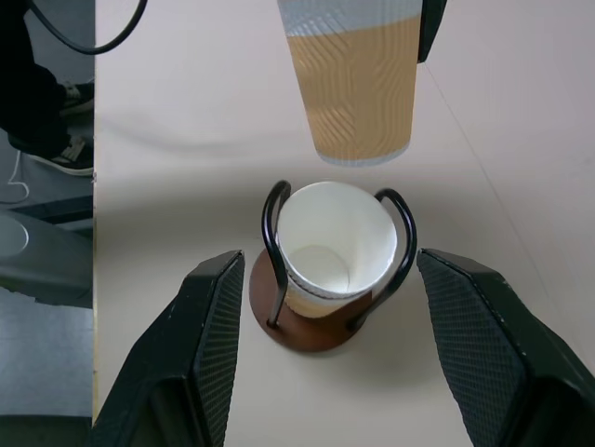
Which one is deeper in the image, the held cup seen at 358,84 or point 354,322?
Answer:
Point 354,322
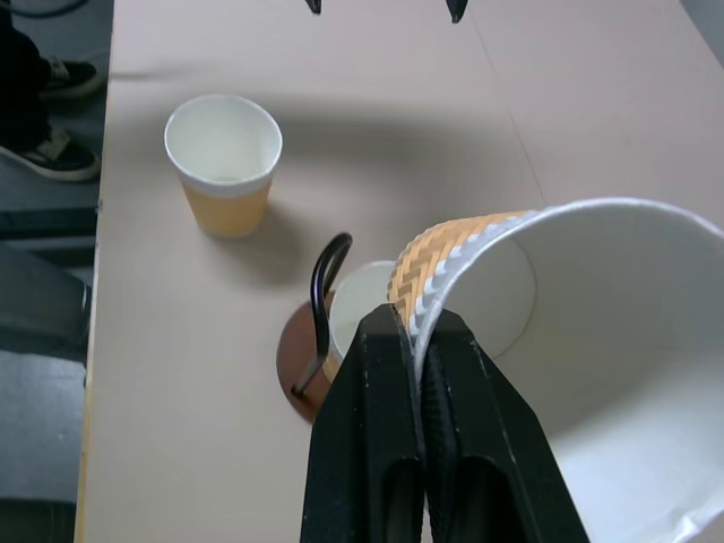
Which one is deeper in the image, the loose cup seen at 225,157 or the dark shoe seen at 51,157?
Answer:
The dark shoe
